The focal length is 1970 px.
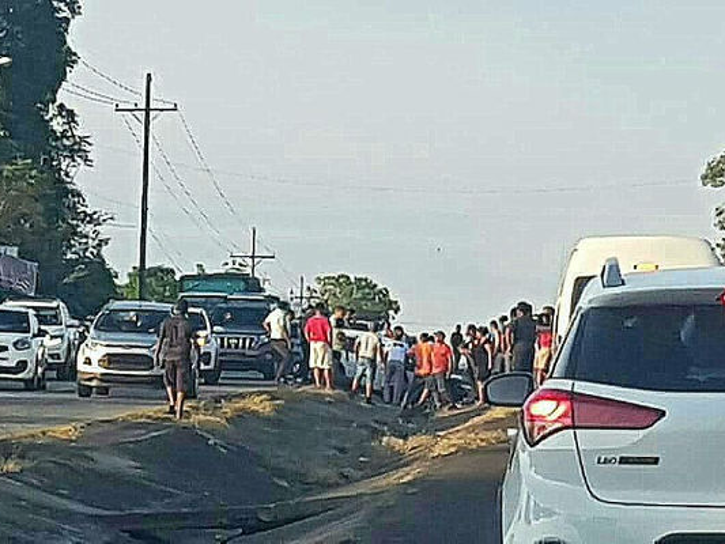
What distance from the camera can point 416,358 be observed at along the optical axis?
3518 cm

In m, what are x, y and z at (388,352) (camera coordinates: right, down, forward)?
(0.49, 1.52, 36.94)

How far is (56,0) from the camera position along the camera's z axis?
254 feet

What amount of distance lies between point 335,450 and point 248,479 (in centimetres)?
527

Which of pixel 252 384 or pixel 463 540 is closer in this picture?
pixel 463 540

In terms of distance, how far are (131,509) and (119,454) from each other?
9.44 feet

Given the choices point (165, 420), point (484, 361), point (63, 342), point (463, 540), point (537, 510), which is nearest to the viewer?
point (537, 510)

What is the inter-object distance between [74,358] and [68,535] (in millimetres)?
28677

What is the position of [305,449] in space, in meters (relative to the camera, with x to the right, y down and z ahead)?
(-0.74, 2.31, 25.55)

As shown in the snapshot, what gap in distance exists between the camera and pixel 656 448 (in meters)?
7.19

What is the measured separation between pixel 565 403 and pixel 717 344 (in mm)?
635

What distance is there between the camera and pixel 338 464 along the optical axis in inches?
951

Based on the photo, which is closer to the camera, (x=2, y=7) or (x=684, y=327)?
(x=684, y=327)

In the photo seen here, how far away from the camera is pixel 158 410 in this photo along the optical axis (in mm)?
27285

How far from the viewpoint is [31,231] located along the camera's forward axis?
229ft

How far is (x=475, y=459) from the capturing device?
777 inches

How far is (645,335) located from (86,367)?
2627 centimetres

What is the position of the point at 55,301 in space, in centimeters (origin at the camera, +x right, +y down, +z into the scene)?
(-684, 65, 4376)

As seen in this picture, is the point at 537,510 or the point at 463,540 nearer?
the point at 537,510

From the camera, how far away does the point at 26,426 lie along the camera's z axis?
2418 centimetres

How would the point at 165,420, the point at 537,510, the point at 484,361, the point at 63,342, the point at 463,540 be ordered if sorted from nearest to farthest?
the point at 537,510, the point at 463,540, the point at 165,420, the point at 484,361, the point at 63,342

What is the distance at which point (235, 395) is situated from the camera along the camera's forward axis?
106 feet

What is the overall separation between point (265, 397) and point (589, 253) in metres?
13.4
